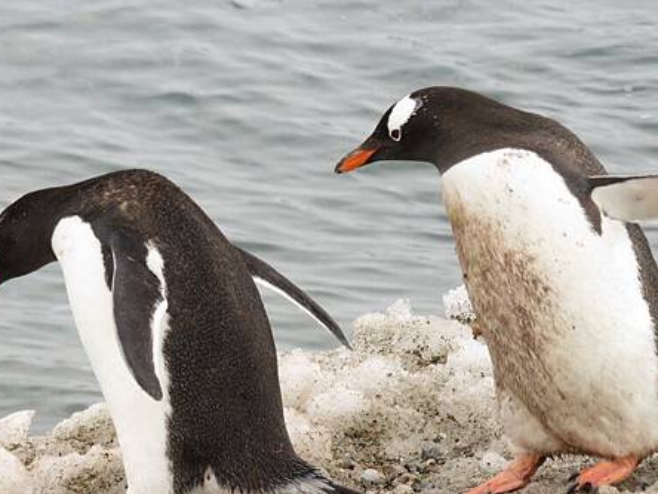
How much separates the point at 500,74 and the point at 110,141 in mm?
3496

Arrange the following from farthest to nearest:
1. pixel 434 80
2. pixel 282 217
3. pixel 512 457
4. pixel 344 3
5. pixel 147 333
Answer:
pixel 344 3 → pixel 434 80 → pixel 282 217 → pixel 512 457 → pixel 147 333

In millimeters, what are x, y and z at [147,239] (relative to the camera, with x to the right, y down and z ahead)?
(-460, -19, 8560)

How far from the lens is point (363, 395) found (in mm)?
10246

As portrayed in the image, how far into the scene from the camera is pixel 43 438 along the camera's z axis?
10.5 meters

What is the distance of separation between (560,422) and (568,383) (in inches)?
6.5

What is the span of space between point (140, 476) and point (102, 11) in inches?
705

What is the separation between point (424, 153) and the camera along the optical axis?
31.1ft

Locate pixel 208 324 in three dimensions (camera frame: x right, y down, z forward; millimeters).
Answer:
(-306, 195, 8570)

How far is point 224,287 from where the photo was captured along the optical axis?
866 centimetres

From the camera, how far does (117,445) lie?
10.2 metres

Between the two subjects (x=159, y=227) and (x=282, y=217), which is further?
(x=282, y=217)

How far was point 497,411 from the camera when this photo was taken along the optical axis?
976 centimetres

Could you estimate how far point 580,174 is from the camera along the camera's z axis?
29.2 ft

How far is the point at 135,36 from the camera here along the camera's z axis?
25280 mm

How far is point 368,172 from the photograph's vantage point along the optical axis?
64.8 feet

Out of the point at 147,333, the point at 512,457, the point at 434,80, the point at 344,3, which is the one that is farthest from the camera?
the point at 344,3

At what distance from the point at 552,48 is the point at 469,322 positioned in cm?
1230

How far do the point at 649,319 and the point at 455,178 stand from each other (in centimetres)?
65

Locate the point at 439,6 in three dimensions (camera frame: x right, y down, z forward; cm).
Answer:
(87, -189, 2660)

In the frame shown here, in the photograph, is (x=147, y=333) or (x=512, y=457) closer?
(x=147, y=333)

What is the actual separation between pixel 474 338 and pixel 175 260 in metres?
3.03

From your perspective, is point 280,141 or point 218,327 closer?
point 218,327
